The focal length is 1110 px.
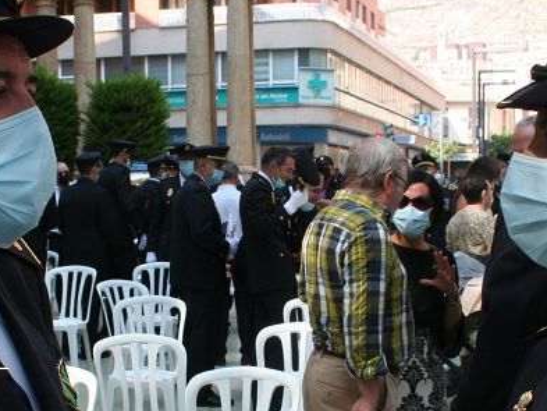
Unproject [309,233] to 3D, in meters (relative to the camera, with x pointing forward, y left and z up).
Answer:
(4.88, -0.16, -0.12)

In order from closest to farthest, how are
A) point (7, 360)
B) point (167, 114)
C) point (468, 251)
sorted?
point (7, 360), point (468, 251), point (167, 114)

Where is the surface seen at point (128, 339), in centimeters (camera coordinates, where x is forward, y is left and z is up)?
(634, 84, -77)

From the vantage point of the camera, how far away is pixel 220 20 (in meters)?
68.0

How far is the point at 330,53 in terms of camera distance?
6047cm

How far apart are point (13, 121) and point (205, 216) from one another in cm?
831

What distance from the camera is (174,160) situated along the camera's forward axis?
49.8ft

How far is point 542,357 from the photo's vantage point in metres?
2.09

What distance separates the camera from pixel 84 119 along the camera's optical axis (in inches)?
1264

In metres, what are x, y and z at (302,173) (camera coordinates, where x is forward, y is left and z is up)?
(13.88, -0.36, 0.39)

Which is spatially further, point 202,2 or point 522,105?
point 202,2

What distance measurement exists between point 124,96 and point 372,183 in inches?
1113

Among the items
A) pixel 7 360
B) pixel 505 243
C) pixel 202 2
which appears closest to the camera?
pixel 7 360

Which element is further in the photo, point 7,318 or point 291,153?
point 291,153

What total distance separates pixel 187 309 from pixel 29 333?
855cm

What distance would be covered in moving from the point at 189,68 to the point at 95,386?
24.0 metres

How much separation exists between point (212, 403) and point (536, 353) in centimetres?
810

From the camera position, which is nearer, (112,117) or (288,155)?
(288,155)

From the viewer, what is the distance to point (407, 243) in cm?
516

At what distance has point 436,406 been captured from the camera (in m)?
5.20

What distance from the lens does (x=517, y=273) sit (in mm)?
2907

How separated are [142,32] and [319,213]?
5607cm

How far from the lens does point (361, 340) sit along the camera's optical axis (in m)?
4.55
